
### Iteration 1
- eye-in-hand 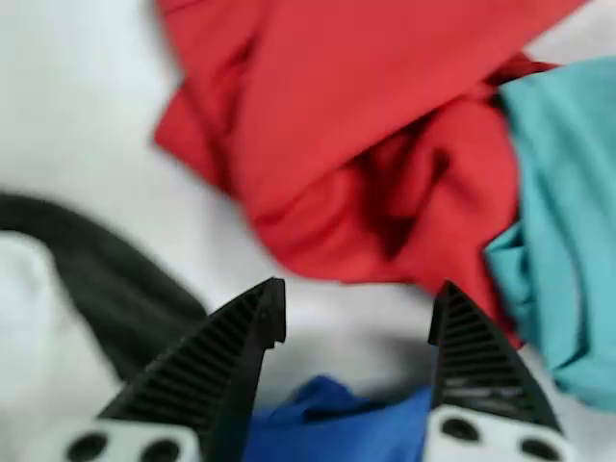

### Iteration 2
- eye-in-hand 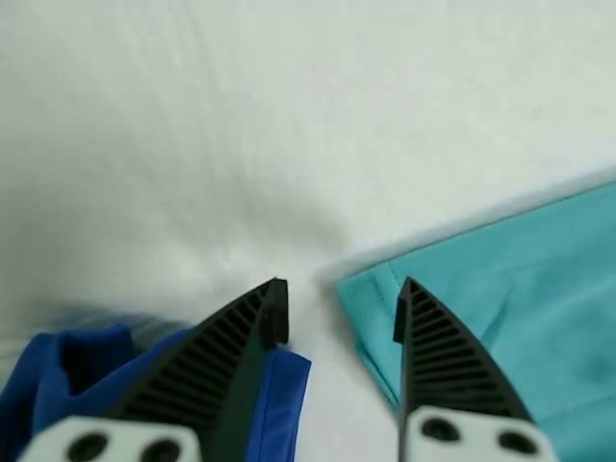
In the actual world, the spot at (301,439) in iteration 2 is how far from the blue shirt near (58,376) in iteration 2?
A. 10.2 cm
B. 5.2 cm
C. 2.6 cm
A. 10.2 cm
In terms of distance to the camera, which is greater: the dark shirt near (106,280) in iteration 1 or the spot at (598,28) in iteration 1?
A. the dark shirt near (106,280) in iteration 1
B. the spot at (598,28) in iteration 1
A. the dark shirt near (106,280) in iteration 1
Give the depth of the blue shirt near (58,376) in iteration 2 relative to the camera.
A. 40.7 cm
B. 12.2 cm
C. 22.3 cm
B. 12.2 cm
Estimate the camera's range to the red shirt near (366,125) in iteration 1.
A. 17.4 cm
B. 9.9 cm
A. 17.4 cm
